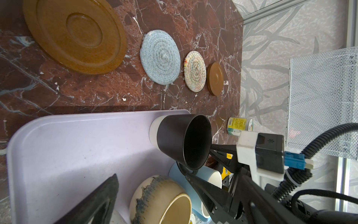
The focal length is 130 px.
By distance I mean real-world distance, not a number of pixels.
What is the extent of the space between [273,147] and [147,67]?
0.227m

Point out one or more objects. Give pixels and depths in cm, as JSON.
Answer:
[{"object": "wooden coaster", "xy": [74, 35], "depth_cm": 16.4}]

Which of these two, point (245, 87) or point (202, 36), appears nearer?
point (202, 36)

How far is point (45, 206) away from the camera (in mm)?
154

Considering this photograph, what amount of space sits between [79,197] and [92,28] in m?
0.226

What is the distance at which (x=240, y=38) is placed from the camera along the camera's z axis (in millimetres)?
633

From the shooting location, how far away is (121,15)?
21.2cm

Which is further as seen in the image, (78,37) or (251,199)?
(78,37)

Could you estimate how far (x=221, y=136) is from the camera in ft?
1.729

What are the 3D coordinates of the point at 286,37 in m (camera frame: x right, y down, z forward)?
(0.516, -0.332, 0.599)

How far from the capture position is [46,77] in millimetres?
152

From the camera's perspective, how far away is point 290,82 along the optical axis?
0.502 m

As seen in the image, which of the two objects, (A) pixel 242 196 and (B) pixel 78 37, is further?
(B) pixel 78 37

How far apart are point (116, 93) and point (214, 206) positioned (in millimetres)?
234

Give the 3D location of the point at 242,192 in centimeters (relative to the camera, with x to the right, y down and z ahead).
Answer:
(4.6, 5.4, 8.9)

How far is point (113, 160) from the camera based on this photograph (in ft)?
0.690

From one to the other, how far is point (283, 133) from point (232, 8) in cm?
59.1

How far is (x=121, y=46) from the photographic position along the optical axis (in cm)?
20.3
